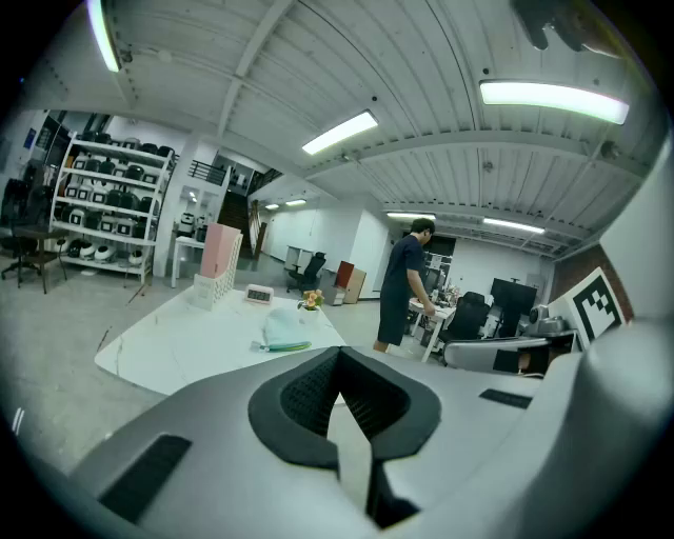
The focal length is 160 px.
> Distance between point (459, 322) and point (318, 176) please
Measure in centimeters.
372.8 centimeters
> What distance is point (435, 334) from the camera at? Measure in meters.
1.518 meters
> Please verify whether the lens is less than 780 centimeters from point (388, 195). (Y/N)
Y
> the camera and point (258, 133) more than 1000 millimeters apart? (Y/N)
Y
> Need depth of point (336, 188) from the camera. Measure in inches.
154.6 inches
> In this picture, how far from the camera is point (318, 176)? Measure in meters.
3.135 meters
